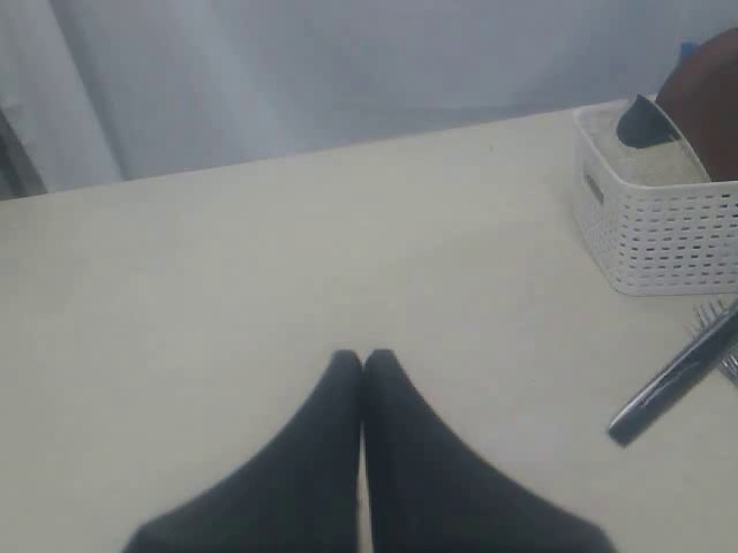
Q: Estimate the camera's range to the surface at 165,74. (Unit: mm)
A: I'd estimate 652 millimetres.
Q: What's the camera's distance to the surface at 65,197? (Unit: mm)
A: Its depth is about 624 millimetres.
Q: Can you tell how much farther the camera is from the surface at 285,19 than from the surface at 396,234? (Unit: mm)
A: I'd say 143 millimetres.
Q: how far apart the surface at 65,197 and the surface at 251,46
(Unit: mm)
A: Roughly 265 millimetres.
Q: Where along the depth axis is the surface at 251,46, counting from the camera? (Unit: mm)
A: The camera is 648 millimetres from the surface at 251,46.
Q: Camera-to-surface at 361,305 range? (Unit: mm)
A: The depth is 419 millimetres.
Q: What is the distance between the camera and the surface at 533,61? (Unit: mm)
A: Roughly 707 millimetres.
